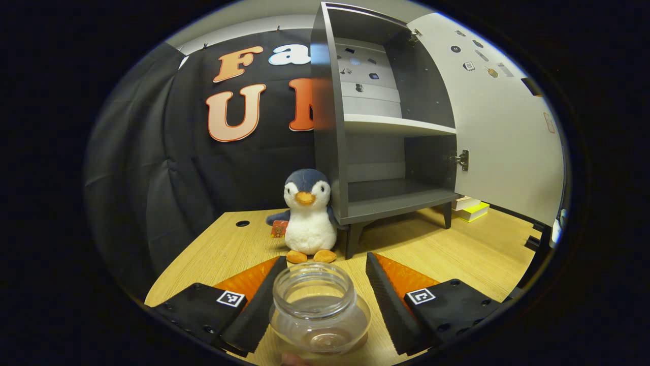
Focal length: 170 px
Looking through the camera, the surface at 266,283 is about 4 inches away.
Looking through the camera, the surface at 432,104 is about 15 inches away.
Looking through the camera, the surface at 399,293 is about 3 inches away.
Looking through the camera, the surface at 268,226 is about 21 inches away.
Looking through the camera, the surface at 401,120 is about 11 inches away.
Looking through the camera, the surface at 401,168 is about 23 inches away.
